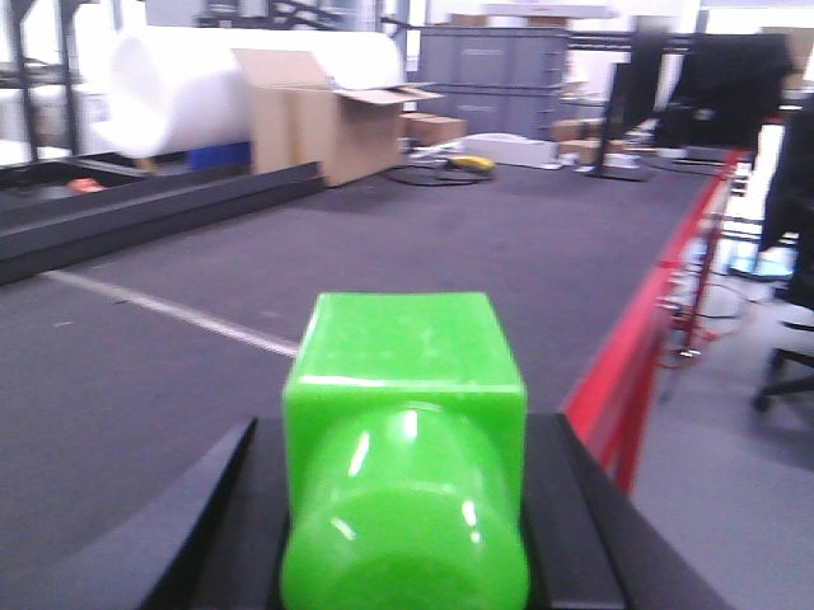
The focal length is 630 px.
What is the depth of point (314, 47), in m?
1.993
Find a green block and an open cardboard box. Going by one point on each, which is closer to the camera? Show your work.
Green block: pixel (403, 406), depth ≈ 9.2 cm
Open cardboard box: pixel (317, 127), depth ≈ 160.8 cm
Depths: 9.2 < 160.8
Answer: green block
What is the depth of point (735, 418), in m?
2.095
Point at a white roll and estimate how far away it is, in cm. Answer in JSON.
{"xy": [191, 90], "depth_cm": 166.6}
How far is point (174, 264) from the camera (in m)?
1.141
